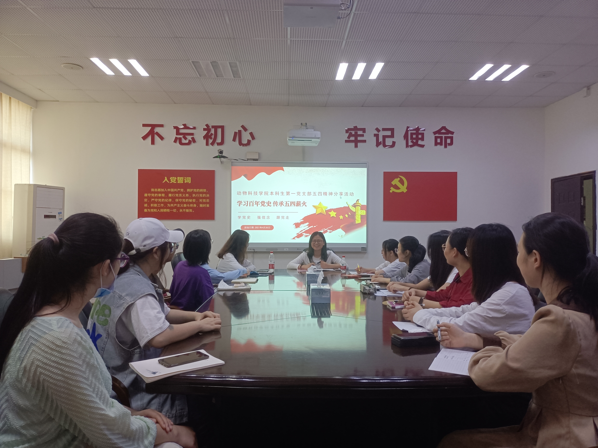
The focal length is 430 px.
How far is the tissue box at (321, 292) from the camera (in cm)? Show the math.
Opposite edges: (310, 293), (330, 293)
True size ≈ 13.7 cm
Size in the image = 330 - 310 = 20 px
Depth = focal length · true size / size in the image = 430 · 13.7 / 20 = 294.6 cm
